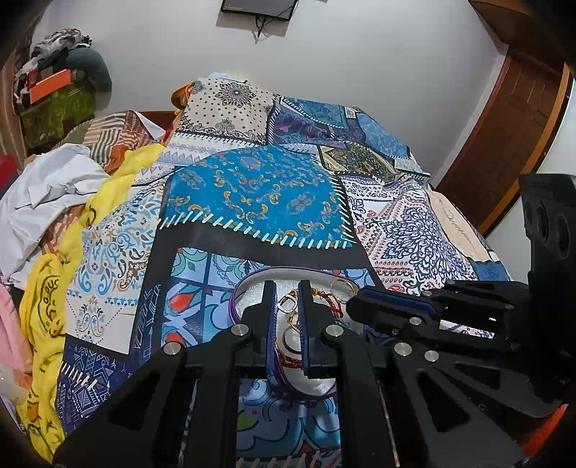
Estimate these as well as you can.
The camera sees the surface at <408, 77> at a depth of 115.3 cm.
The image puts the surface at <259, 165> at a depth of 29.3 cm.
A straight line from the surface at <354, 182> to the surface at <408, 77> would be 154.9 cm long.
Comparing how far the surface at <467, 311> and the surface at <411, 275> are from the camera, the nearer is the surface at <467, 311>.
